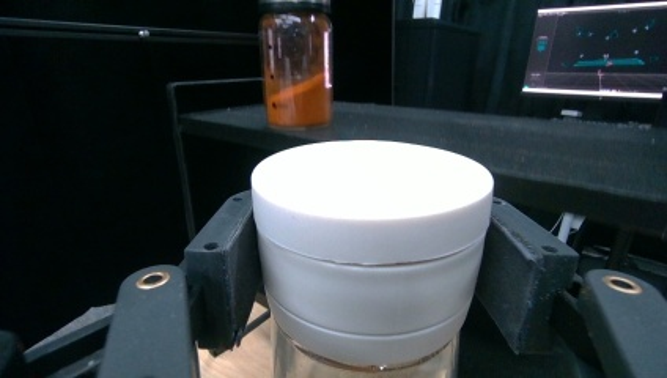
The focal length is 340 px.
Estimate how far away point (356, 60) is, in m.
1.32
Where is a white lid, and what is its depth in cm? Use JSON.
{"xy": [372, 243], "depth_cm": 6.1}
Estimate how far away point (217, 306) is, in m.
0.07
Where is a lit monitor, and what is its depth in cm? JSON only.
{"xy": [601, 51], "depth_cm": 130.7}
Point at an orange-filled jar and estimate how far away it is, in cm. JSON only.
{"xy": [296, 65], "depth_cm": 22.6}
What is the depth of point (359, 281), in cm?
6.4
